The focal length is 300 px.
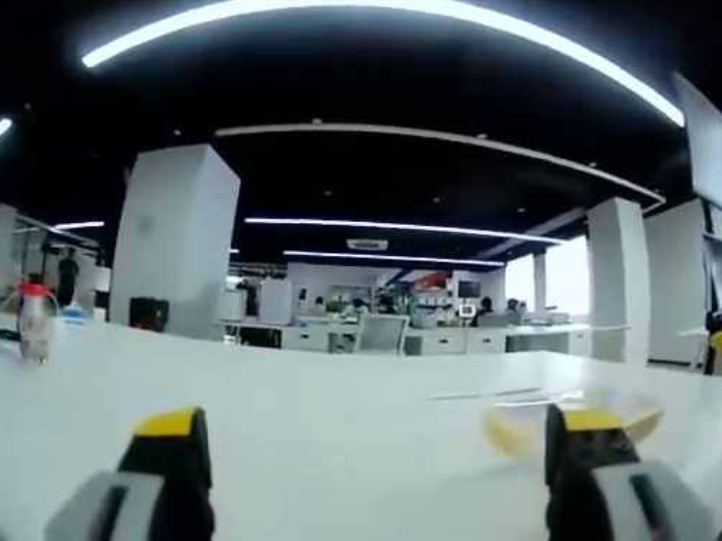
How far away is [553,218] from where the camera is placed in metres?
4.53

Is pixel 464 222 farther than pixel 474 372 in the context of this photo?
Yes

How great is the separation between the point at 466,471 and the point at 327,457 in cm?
16.2

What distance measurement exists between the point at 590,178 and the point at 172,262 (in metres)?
5.20

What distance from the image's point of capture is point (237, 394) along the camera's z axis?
1.698ft

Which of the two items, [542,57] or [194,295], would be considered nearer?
[542,57]

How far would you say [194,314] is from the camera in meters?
2.68

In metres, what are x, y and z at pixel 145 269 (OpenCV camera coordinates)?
(-2.214, -0.011, 2.518)

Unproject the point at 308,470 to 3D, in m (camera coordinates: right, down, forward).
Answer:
(-0.059, 0.216, 0.272)

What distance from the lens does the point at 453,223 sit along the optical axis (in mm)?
5201

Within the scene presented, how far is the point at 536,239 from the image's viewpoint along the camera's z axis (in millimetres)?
5065

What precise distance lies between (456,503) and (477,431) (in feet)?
0.65

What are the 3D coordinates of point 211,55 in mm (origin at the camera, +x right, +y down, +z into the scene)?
(-1232, -1736, 1748)

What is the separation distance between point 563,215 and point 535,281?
1.75 metres

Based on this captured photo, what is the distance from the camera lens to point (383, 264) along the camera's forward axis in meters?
5.58

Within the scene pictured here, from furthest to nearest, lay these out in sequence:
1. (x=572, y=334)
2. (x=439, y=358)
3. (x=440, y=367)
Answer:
1. (x=572, y=334)
2. (x=439, y=358)
3. (x=440, y=367)

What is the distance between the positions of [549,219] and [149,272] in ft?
19.51

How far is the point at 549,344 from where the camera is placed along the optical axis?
9.254 feet

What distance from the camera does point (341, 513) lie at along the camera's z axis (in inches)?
7.77

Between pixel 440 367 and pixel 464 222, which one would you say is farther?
pixel 464 222

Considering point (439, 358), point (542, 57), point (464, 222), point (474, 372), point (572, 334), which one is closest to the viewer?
point (474, 372)

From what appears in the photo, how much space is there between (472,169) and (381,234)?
2272 millimetres

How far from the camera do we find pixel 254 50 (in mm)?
1802
